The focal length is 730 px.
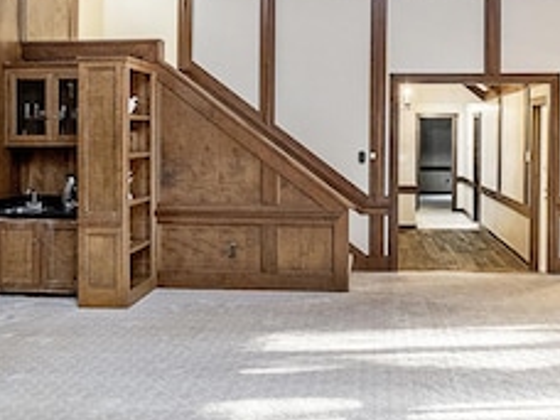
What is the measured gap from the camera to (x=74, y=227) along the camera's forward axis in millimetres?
6510

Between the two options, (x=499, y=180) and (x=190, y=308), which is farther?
(x=499, y=180)

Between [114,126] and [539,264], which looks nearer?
[114,126]

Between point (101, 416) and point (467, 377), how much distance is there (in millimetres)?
2034

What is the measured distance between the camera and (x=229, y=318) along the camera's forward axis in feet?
19.4

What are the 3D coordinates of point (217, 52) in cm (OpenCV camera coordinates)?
(-65, -170, 775)

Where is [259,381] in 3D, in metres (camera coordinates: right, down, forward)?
(-0.09, 0.96, 4.44)

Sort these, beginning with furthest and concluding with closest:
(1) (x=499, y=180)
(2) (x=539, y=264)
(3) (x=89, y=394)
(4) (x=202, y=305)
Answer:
(1) (x=499, y=180) > (2) (x=539, y=264) > (4) (x=202, y=305) > (3) (x=89, y=394)

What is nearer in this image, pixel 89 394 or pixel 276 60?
pixel 89 394

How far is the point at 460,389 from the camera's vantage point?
13.8 feet

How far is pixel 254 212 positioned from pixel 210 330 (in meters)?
1.55

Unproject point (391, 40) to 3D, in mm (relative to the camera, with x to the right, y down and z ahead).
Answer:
(1180, -1780, 7378)

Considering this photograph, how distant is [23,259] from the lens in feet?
21.9

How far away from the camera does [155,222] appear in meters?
6.99

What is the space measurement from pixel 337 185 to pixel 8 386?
3947mm

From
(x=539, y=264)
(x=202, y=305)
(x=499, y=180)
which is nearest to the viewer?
(x=202, y=305)

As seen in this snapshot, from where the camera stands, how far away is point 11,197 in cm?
691

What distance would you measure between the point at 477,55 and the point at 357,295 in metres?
2.79

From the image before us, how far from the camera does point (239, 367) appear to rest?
4.72 meters

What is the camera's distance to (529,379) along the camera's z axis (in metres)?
4.33

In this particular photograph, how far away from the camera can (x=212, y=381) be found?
176 inches

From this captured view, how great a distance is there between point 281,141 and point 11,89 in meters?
2.62

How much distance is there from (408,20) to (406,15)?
58 millimetres
